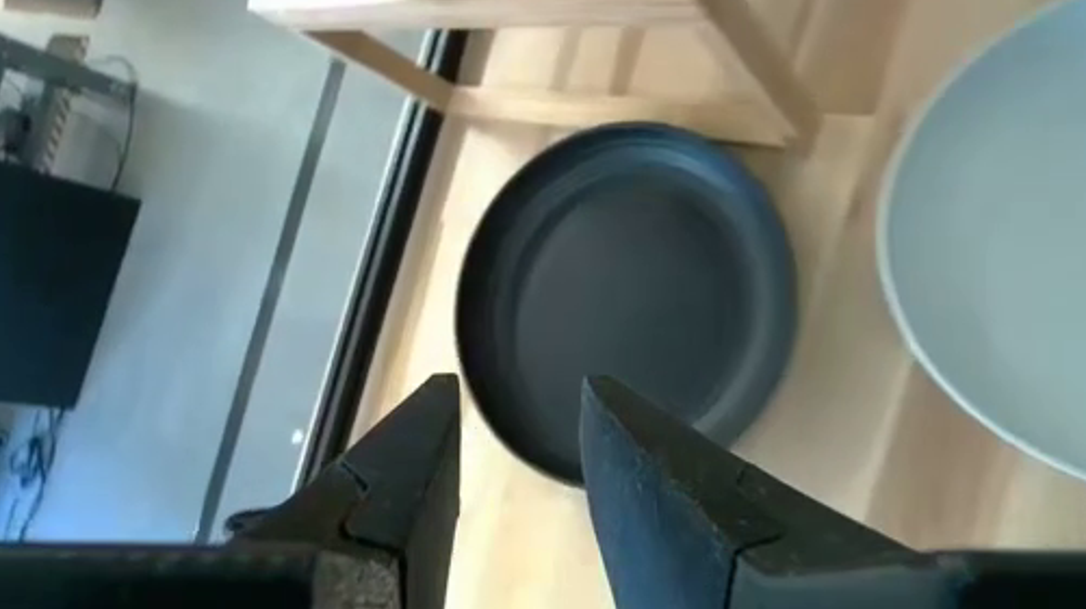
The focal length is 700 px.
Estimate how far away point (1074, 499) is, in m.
0.262
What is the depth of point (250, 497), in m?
1.910
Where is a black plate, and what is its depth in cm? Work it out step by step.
Location: (629, 278)
Opposite edges: (457, 339), (789, 252)
Apparent size = √((789 − 457)² + (339 − 252)²) = 343 px
Actual size ≈ 19.4 cm
Depth = focal length × actual size / apparent size = 700 × 19.4 / 343 = 39.6 cm
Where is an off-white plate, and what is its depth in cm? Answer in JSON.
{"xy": [1015, 217], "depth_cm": 28.5}
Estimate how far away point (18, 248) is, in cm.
240.0
